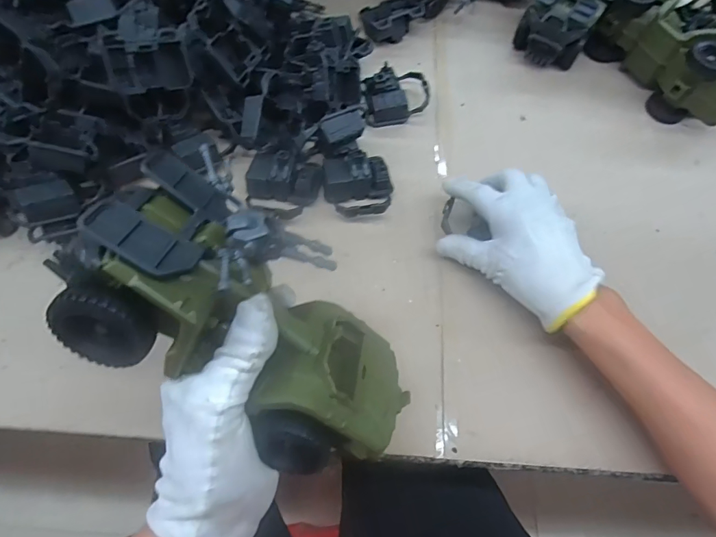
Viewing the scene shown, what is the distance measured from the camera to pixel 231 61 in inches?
17.78

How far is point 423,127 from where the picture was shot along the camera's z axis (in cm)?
49.1

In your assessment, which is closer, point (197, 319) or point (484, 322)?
point (197, 319)

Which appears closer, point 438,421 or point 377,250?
point 438,421

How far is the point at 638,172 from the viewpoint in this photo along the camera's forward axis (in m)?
0.475

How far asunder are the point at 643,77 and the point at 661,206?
0.188m

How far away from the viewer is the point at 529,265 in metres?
0.345

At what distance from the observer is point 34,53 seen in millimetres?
360

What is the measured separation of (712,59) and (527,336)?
36.1 centimetres

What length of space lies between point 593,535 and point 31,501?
48.38 inches

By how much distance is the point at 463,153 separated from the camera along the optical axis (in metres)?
0.483

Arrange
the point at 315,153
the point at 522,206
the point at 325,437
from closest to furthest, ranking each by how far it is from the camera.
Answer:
the point at 325,437 → the point at 522,206 → the point at 315,153

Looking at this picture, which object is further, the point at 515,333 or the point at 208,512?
the point at 515,333

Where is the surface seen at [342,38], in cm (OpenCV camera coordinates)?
(-1.7, -24.1, 46.0)

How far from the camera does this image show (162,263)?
18.2 centimetres

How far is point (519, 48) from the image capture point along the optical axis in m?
0.555

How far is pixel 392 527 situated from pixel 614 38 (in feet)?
1.975

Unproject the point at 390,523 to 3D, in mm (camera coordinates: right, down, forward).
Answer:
(31, 248, 427)

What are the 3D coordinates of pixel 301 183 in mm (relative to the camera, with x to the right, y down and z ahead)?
(-53, -81, 416)

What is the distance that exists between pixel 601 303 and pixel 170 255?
0.301m

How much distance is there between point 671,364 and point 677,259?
16.3cm

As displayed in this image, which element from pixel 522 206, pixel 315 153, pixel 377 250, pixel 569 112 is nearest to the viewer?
pixel 522 206

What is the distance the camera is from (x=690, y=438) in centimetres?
29.6
